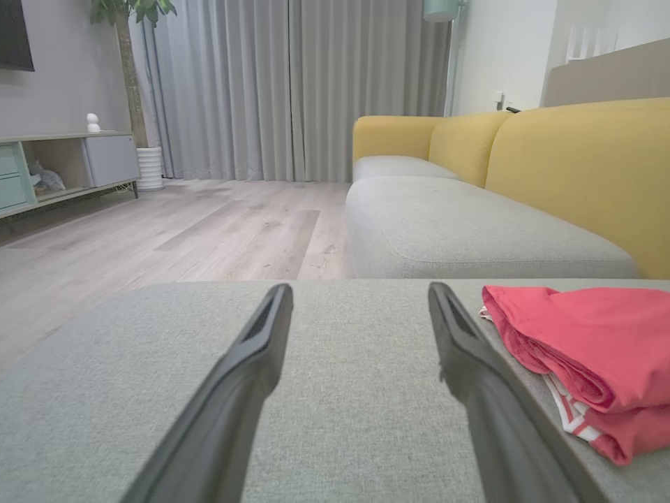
Between the surface at (34, 122) and the surface at (409, 325), the one lying at greater depth is the surface at (34, 122).
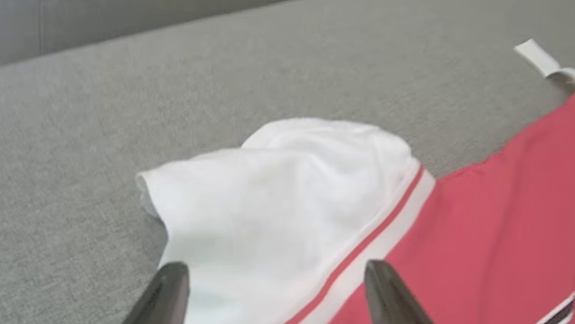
Between the surface at (474, 33) and the surface at (238, 166), the one lying at greater depth is the surface at (474, 33).
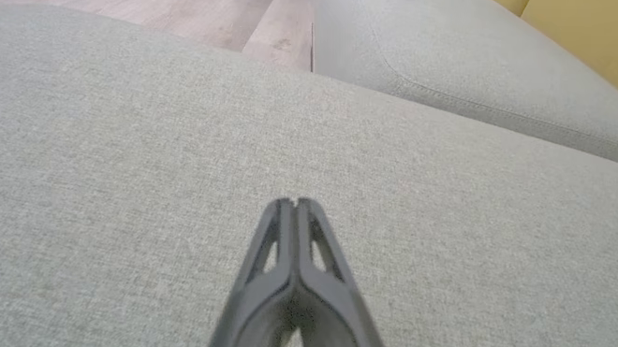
Between the surface at (542, 93) and the surface at (528, 48), the one lying at greater depth is the surface at (528, 48).
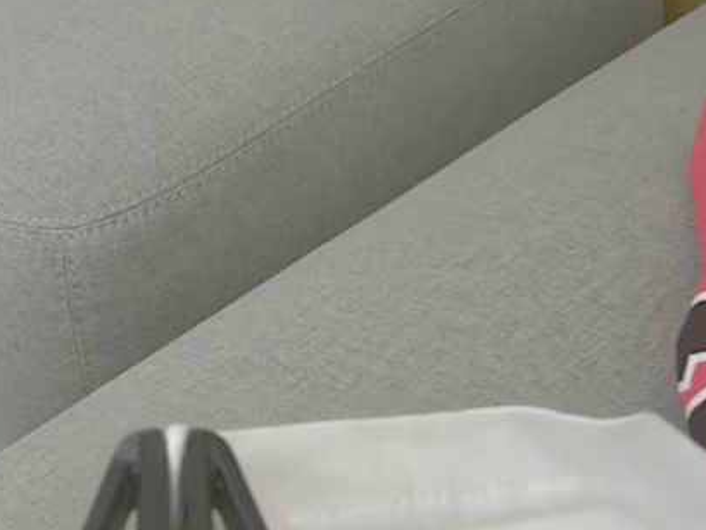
Between the surface at (561, 289) and the surface at (544, 18), the one lying at greater depth is the surface at (544, 18).
